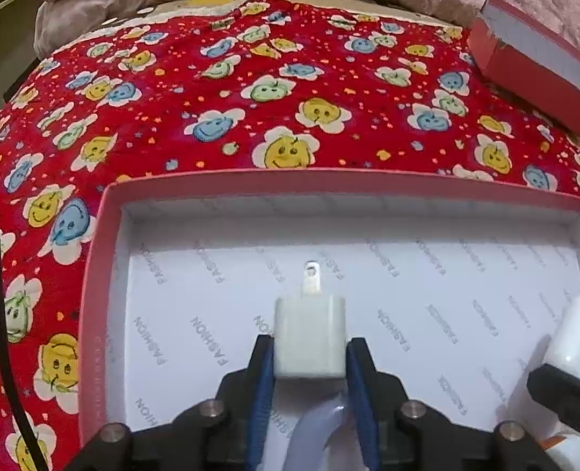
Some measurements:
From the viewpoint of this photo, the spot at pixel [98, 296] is 10.9 cm away.
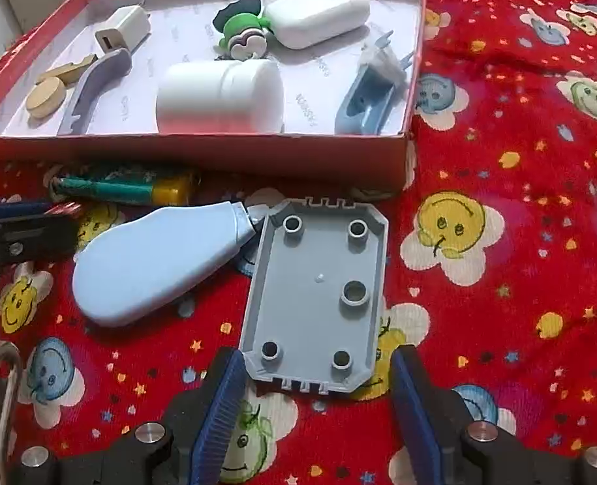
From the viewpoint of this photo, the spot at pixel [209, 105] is 14.0 cm away.
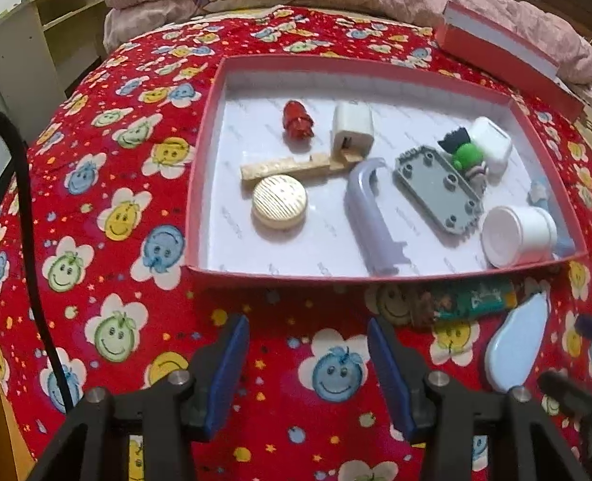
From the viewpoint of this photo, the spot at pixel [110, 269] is 15.0 cm away.
